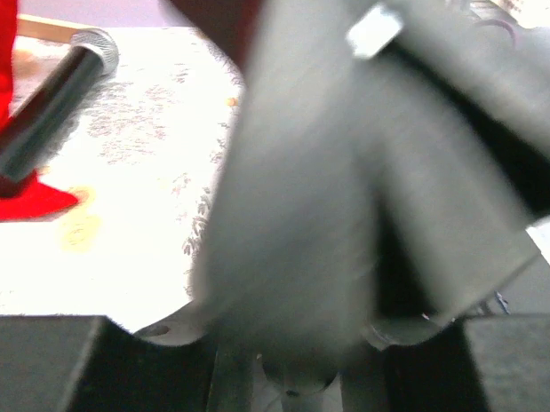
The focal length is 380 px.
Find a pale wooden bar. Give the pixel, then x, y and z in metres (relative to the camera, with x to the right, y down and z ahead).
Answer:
(45, 27), at (-0.290, -0.226, 0.506)

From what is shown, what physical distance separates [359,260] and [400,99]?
0.124 feet

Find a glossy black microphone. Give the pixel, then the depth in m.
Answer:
(35, 121), 0.340 m

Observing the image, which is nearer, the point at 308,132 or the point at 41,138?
the point at 308,132

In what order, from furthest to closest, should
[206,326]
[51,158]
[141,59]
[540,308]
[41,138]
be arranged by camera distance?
[141,59] → [51,158] → [41,138] → [540,308] → [206,326]

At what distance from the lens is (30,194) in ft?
1.063

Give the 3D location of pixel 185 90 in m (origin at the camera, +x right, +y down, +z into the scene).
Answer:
(-0.101, -0.132, 0.445)

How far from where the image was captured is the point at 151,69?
47.2 cm

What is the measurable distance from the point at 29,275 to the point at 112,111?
0.201 metres

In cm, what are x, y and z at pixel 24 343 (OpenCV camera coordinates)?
(-2.1, 1.2, 3.4)

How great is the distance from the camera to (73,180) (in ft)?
1.131

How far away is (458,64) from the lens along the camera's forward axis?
0.277ft

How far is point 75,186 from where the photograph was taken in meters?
0.340

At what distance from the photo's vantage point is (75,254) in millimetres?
292

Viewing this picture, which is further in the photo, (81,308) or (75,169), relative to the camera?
(75,169)

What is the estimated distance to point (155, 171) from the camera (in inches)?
13.93

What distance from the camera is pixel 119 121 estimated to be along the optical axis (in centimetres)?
40.3

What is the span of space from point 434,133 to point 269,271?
48 millimetres

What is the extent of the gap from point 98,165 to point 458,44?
1.115 ft
